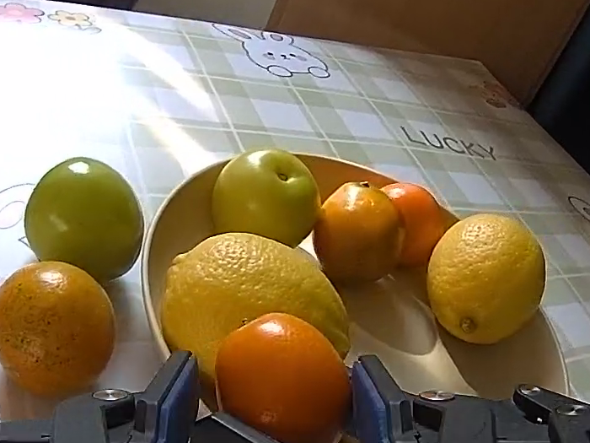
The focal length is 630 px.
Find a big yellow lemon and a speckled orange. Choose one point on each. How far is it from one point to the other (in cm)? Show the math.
Big yellow lemon: pixel (254, 294), depth: about 19.3 cm
Speckled orange: pixel (50, 328), depth: about 18.3 cm
Offset in the image plane: about 6.3 cm
Depth offset = 19.3 - 18.3 = 1.0 cm
Total distance = sqrt(offset in the image plane^2 + depth offset^2) = sqrt(6.3^2 + 1.0^2) = 6.4 cm
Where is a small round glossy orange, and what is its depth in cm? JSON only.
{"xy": [283, 382], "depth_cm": 13.9}
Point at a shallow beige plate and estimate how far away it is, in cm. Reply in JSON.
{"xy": [545, 366], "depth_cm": 26.3}
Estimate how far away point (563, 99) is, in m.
0.644
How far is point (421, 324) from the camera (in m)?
0.283
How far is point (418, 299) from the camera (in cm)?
29.6
